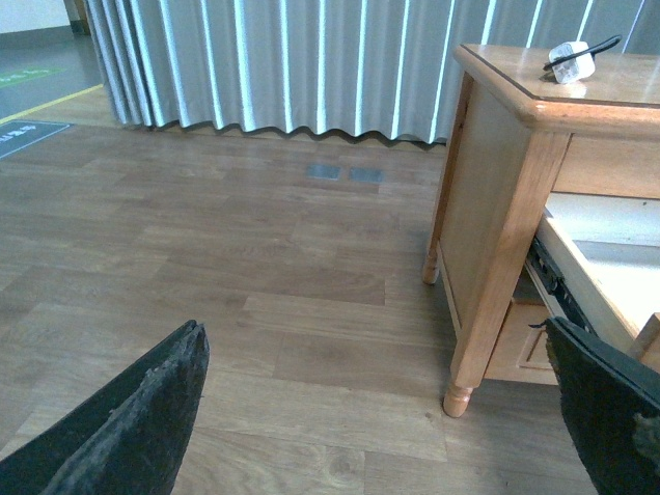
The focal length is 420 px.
How far does the point at <218, 84> lie from the point of view of this shot?
About 176.4 centimetres.
Let me know the depth of the point at <445, 412>.
About 68.3 centimetres.
From where this photo was taken, how far away is the point at <229, 433>?
About 64.2 centimetres.
Find out if the point at <527, 465> is farther than 32 centimetres from the camera
Yes.
the point at <176, 64> or the point at <161, 419> nearer to camera
The point at <161, 419>.
